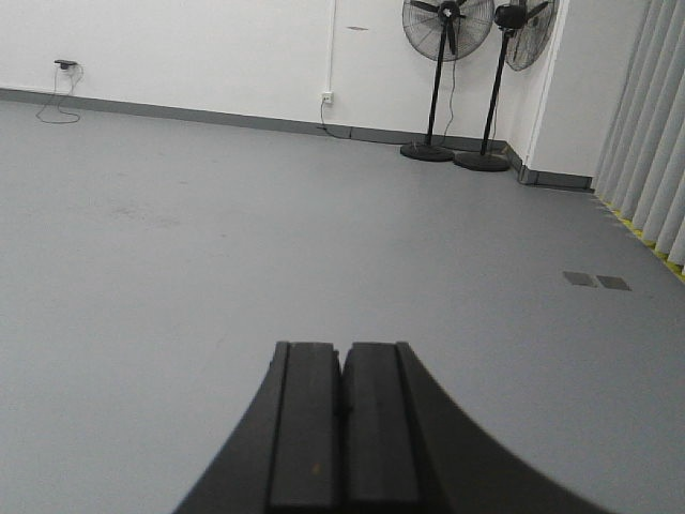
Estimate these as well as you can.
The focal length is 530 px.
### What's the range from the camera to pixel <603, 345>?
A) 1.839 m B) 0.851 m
A)

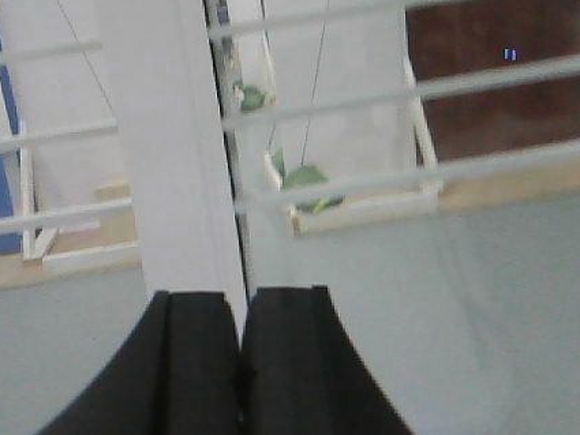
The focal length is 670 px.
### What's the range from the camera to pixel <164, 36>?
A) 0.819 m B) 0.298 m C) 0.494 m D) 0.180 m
C)

